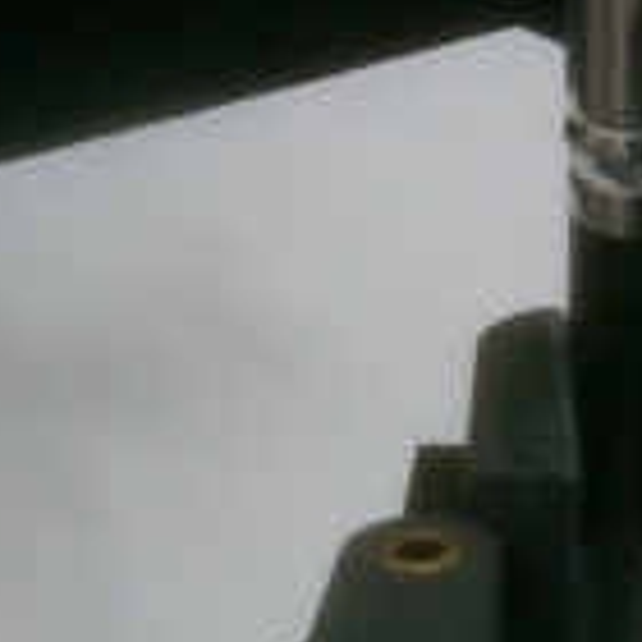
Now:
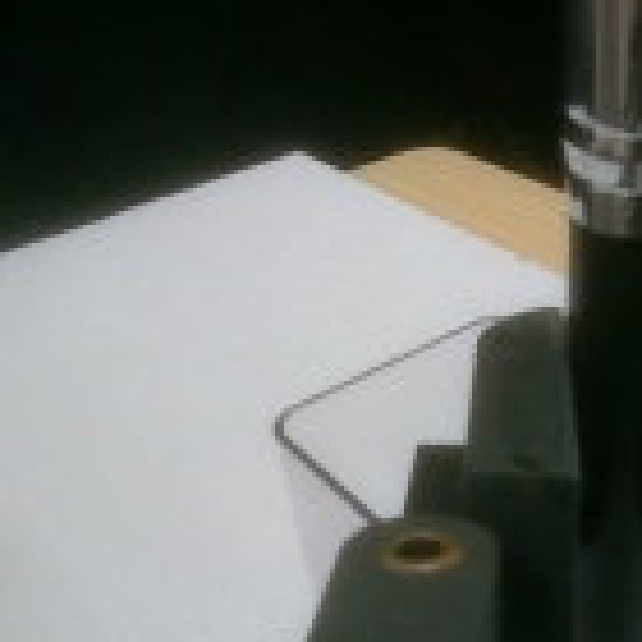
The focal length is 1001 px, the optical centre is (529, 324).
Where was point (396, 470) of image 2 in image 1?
out of view
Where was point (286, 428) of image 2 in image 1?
out of view
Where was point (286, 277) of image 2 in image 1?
[525, 133]
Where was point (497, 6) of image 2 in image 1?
out of view
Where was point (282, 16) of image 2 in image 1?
out of view
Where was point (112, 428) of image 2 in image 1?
[382, 247]
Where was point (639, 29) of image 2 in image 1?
on the gripper
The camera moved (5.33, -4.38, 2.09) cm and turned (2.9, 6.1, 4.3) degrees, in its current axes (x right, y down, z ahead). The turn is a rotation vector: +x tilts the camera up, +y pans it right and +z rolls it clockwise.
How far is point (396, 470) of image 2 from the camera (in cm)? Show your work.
Match in image 1: out of view, so can't triangulate
Depth by eye ≈ 22.4 cm
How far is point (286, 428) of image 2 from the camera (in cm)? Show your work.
Match in image 1: out of view, so can't triangulate
Depth by eye ≈ 20.0 cm
